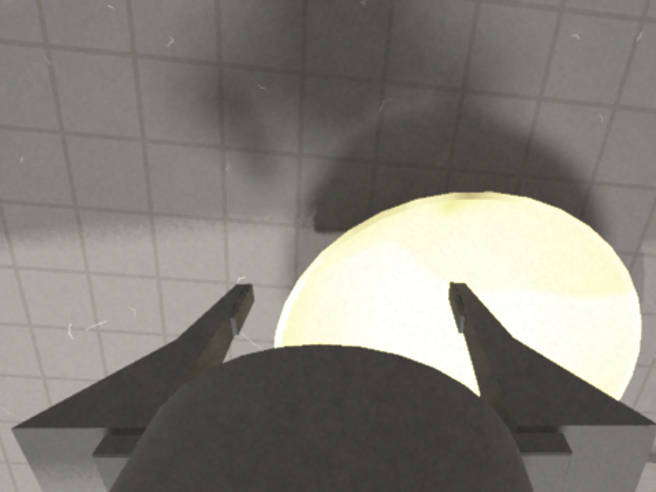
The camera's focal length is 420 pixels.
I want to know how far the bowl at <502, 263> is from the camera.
22.3 centimetres
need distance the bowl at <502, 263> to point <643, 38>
12.2 centimetres
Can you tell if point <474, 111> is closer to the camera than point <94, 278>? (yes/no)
yes
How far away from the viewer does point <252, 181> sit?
21.9 centimetres
